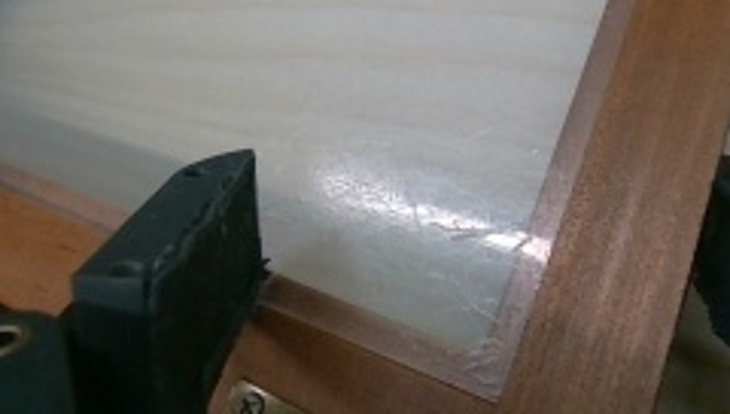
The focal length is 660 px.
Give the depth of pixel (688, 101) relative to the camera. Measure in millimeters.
88
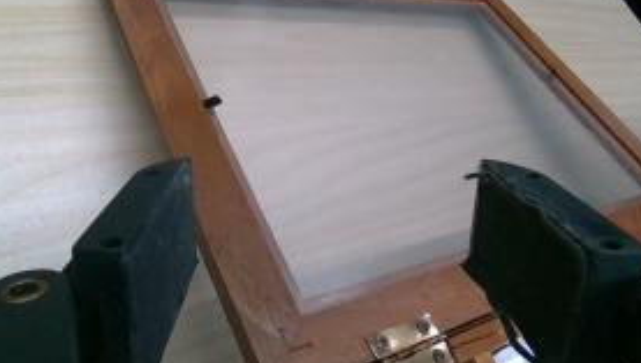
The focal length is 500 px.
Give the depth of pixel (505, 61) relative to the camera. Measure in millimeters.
347
